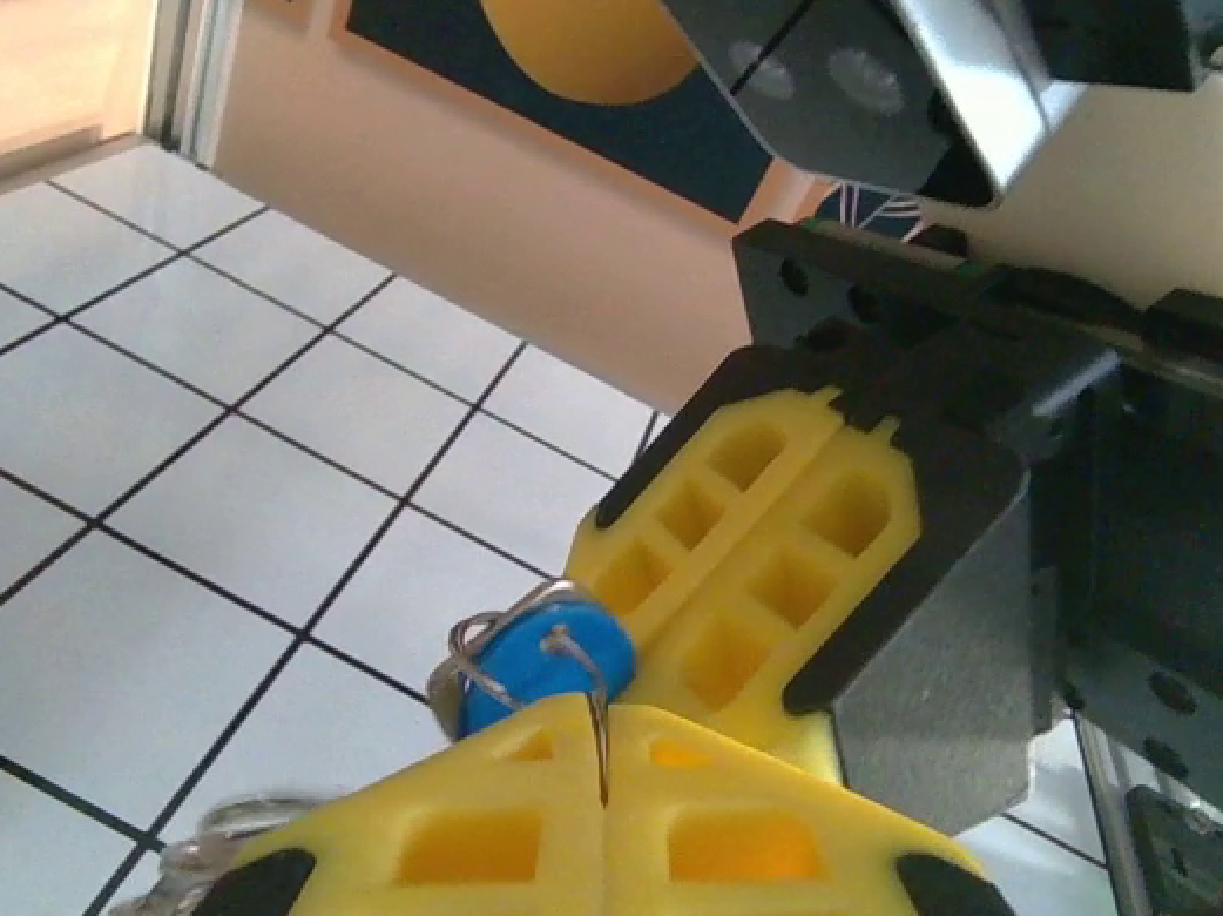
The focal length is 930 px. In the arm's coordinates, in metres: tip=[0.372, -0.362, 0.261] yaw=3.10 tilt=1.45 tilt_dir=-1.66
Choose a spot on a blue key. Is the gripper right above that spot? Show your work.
Blue key: pixel (534, 672)
Where the gripper would land: below the picture
Error right in the picture ≈ -0.006 m
Error up in the picture ≈ 0.014 m
Picture right, in the arm's axes = (cos(yaw), sin(yaw)) = (cos(3.10), sin(3.10)) = (-0.999, 0.042)
Picture up, in the arm's axes = (-sin(yaw), cos(yaw)) = (-0.042, -0.999)
Move = error right * picture right + error up * picture up = -0.006 * (-0.999, 0.042) + 0.014 * (-0.042, -0.999) = (0.005, -0.014) m
New position = tip + move = (0.372, -0.362) + (0.005, -0.014) = (0.377, -0.376) m
Distance to move = sqrt(0.005^2 + (-0.014)^2) = 0.015 m
Lined up (within 0.02 m)? 0.015 < 0.02, so yes
